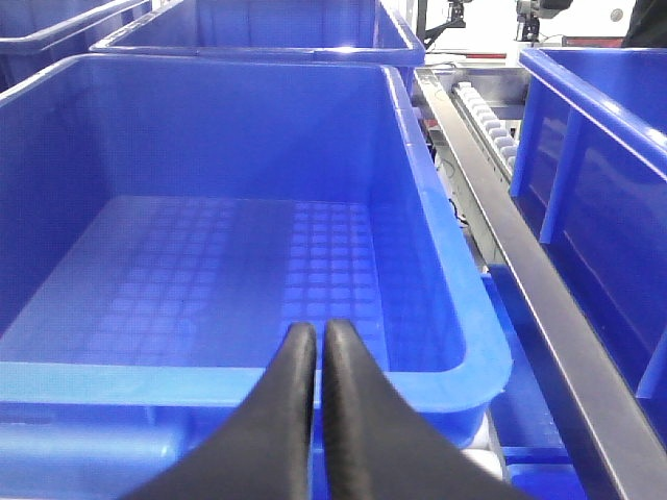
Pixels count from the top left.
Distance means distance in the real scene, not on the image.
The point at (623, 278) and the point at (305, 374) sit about 36.8 centimeters from each other.
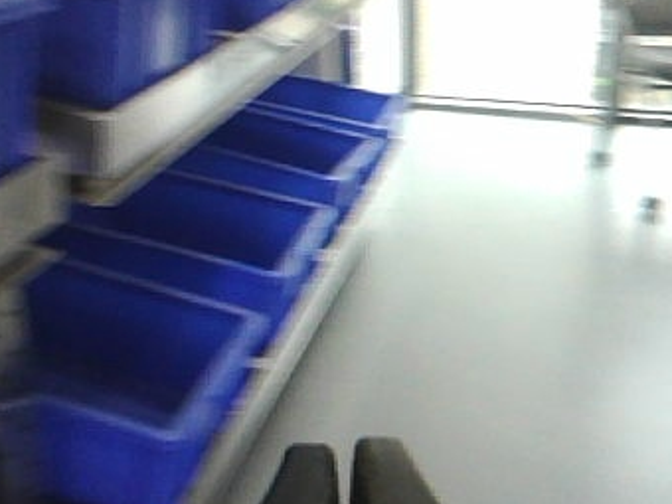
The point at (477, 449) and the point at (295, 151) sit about 94.7 centimeters from each other.
